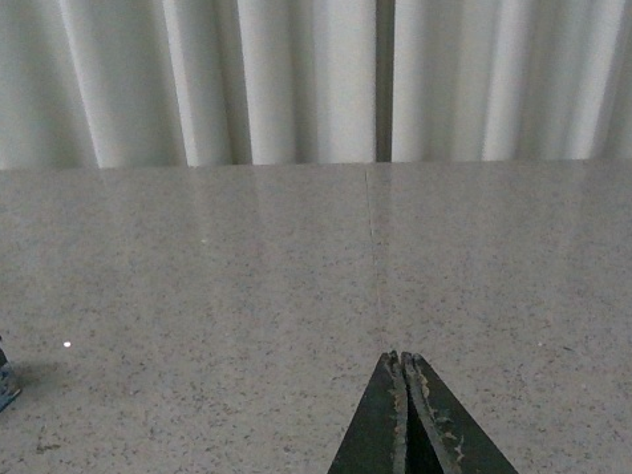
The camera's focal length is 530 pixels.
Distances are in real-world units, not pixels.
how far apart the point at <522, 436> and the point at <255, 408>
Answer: 150 mm.
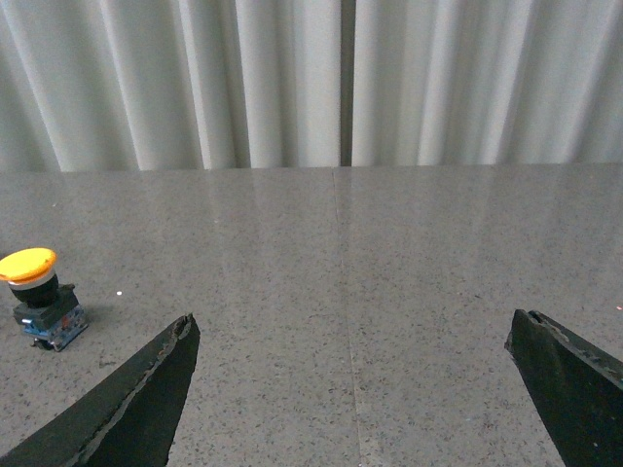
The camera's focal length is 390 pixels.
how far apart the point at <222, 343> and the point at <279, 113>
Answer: 456 mm.
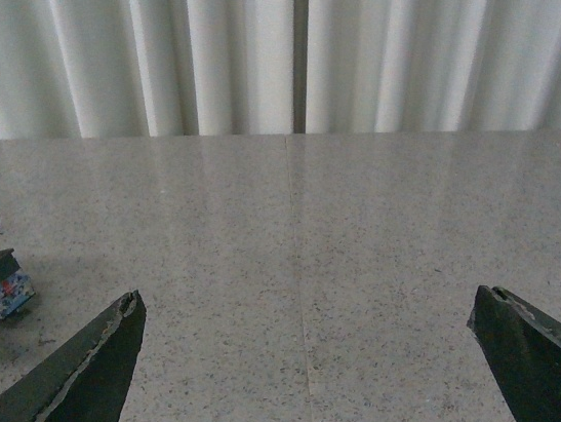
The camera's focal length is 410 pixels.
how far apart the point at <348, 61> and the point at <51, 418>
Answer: 664 mm.
